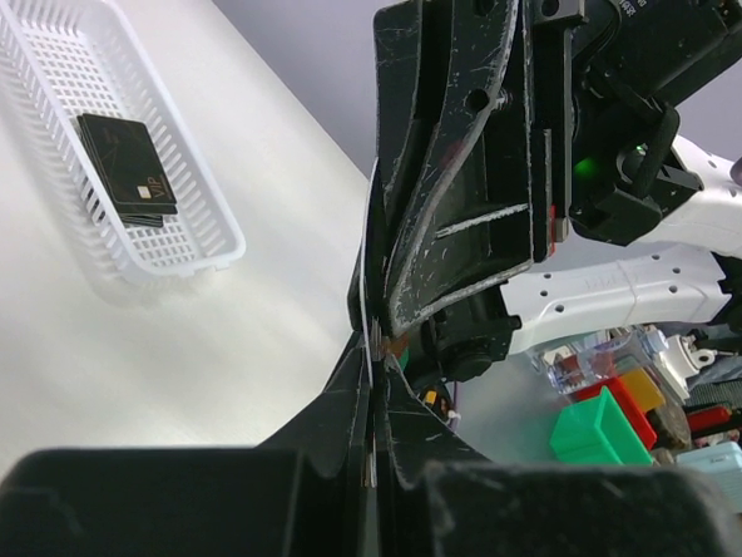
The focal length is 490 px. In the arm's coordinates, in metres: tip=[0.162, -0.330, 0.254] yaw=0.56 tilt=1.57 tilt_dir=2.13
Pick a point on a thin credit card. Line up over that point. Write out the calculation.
Thin credit card: pixel (119, 147)
Where the gripper would land: (101, 526)
Gap right in the image: about -0.090 m, after correcting for the viewing angle (in raw pixels, the point is right of the landing spot)
Gap up in the image: about 0.274 m
Image right, in the arm's axes = (cos(yaw), sin(yaw)) = (cos(0.56), sin(0.56)) = (0.847, 0.531)
Image up, in the arm's axes = (-sin(yaw), cos(yaw)) = (-0.531, 0.847)
Move = gap right * image right + gap up * image up = -0.090 * (0.847, 0.531) + 0.274 * (-0.531, 0.847) = (-0.222, 0.184) m
New position = tip + move = (0.162, -0.330) + (-0.222, 0.184) = (-0.060, -0.146) m
Length of the move = sqrt((-0.222)^2 + 0.184^2) = 0.288 m
Already lined up (within 0.02 m)? 0.288 >= 0.02, so no
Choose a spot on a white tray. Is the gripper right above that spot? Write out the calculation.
White tray: pixel (78, 57)
Where the gripper would land: (101, 526)
Gap right in the image: about -0.154 m
Gap up in the image: about 0.355 m
Image right, in the arm's axes = (cos(yaw), sin(yaw)) = (cos(0.56), sin(0.56)) = (0.847, 0.531)
Image up, in the arm's axes = (-sin(yaw), cos(yaw)) = (-0.531, 0.847)
Move = gap right * image right + gap up * image up = -0.154 * (0.847, 0.531) + 0.355 * (-0.531, 0.847) = (-0.319, 0.219) m
New position = tip + move = (0.162, -0.330) + (-0.319, 0.219) = (-0.157, -0.111) m
Length of the move = sqrt((-0.319)^2 + 0.219^2) = 0.387 m
Lined up (within 0.02 m)? 0.387 >= 0.02, so no
